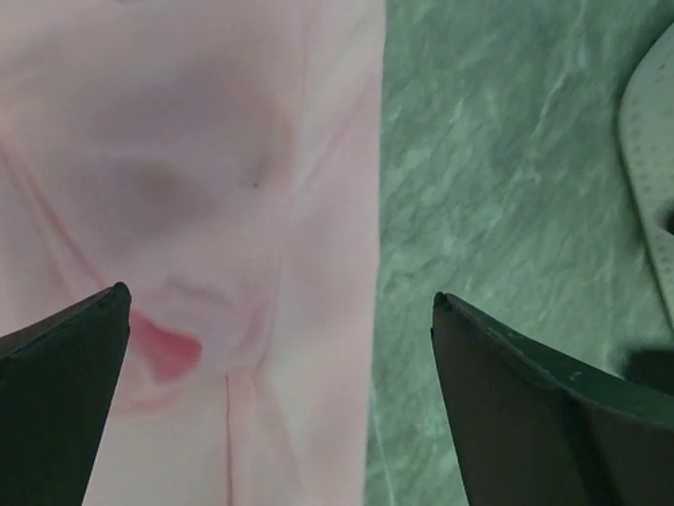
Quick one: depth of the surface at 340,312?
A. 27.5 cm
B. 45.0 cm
A
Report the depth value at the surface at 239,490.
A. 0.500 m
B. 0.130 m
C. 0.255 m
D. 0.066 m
C
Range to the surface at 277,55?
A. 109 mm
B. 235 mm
B
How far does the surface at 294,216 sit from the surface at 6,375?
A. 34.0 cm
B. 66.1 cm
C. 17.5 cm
C
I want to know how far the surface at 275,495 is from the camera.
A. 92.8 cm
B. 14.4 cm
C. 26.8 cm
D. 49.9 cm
C
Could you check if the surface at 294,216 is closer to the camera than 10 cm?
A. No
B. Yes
A
